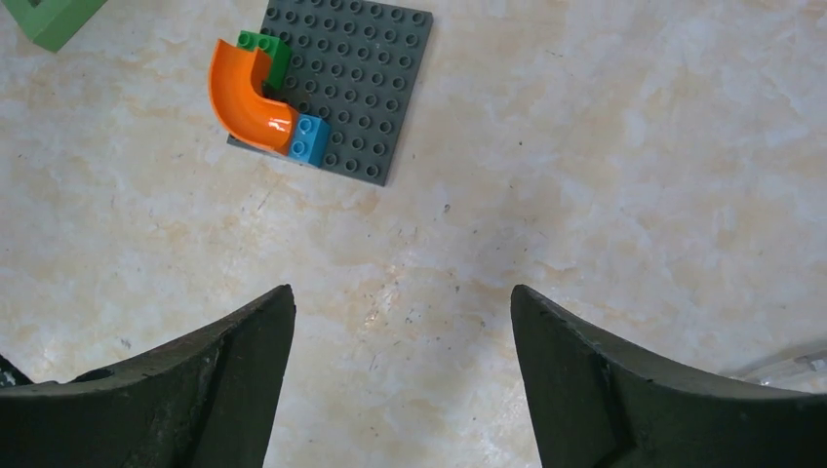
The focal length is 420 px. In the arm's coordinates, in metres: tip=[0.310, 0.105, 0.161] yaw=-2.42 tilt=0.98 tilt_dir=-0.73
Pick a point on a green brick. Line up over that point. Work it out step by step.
Green brick: pixel (268, 47)
Spot straight below the gripper: (442, 287)
Error right in the image ≈ -0.118 m
Error up in the image ≈ 0.165 m
Image right, in the arm's axes = (cos(yaw), sin(yaw)) = (cos(-2.42), sin(-2.42)) = (-0.751, -0.661)
Image up, in the arm's axes = (-sin(yaw), cos(yaw)) = (0.661, -0.751)
Move = error right * image right + error up * image up = -0.118 * (-0.751, -0.661) + 0.165 * (0.661, -0.751) = (0.198, -0.046) m
Target = tip + move = (0.310, 0.105) + (0.198, -0.046) = (0.508, 0.059) m
Distance to move = sqrt(0.198^2 + (-0.046)^2) = 0.203 m
Lined up to begin with (within 0.02 m)? 0.203 >= 0.02, so no
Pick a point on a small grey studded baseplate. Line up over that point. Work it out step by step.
Small grey studded baseplate: pixel (375, 79)
Spot straight below the gripper: (442, 287)
Error right in the image ≈ -0.047 m
Error up in the image ≈ 0.148 m
Image right, in the arm's axes = (cos(yaw), sin(yaw)) = (cos(-2.42), sin(-2.42)) = (-0.751, -0.661)
Image up, in the arm's axes = (-sin(yaw), cos(yaw)) = (0.661, -0.751)
Move = error right * image right + error up * image up = -0.047 * (-0.751, -0.661) + 0.148 * (0.661, -0.751) = (0.133, -0.080) m
Target = tip + move = (0.310, 0.105) + (0.133, -0.080) = (0.443, 0.025) m
Distance to move = sqrt(0.133^2 + (-0.080)^2) = 0.155 m
Lined up to begin with (within 0.02 m)? 0.155 >= 0.02, so no
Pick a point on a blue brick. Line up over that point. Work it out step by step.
Blue brick: pixel (310, 139)
Spot straight below the gripper: (442, 287)
Error right in the image ≈ -0.086 m
Error up in the image ≈ 0.099 m
Image right, in the arm's axes = (cos(yaw), sin(yaw)) = (cos(-2.42), sin(-2.42)) = (-0.751, -0.661)
Image up, in the arm's axes = (-sin(yaw), cos(yaw)) = (0.661, -0.751)
Move = error right * image right + error up * image up = -0.086 * (-0.751, -0.661) + 0.099 * (0.661, -0.751) = (0.130, -0.018) m
Target = tip + move = (0.310, 0.105) + (0.130, -0.018) = (0.440, 0.087) m
Distance to move = sqrt(0.130^2 + (-0.018)^2) = 0.131 m
Lined up to begin with (within 0.02 m)? 0.131 >= 0.02, so no
